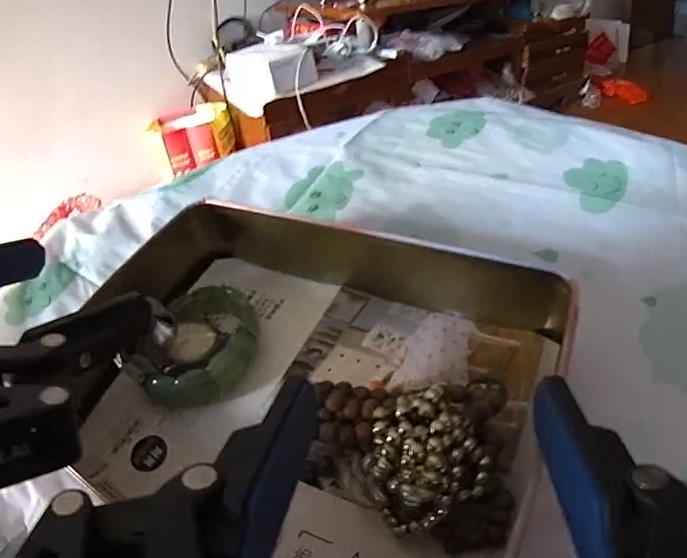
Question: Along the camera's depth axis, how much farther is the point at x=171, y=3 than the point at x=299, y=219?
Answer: 36.3 inches.

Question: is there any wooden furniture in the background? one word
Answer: Yes

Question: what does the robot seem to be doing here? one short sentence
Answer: It seems to be handling bracelets and beads in a metal tin.

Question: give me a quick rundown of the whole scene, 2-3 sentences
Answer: Dark gripper parts reach in over an open metal tin that holds a green bracelet, strings of brown and metallic beads, and some printed paper. The tin sits on a white cloth with green cartoon cloud-like shapes. Behind it there's a cluttered wooden cabinet with white cables and a white box on top.

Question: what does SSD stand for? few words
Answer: Solid-state drive

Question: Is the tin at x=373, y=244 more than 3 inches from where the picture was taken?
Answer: Yes.

